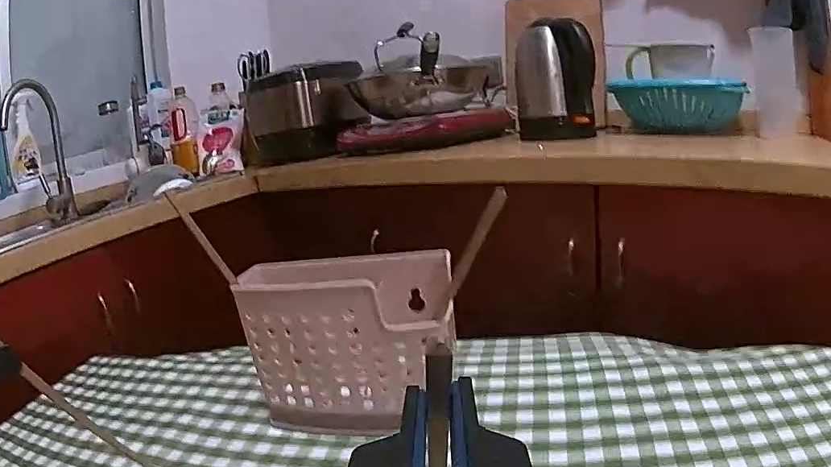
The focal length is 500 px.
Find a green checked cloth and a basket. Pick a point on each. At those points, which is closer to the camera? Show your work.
Green checked cloth: pixel (778, 448), depth: about 31.0 cm
Basket: pixel (335, 332), depth: about 38.8 cm
Compare the depths: 31.0 < 38.8
Answer: green checked cloth
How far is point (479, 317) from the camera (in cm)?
81.8
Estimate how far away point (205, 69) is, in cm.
142.2
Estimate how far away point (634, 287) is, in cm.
65.5
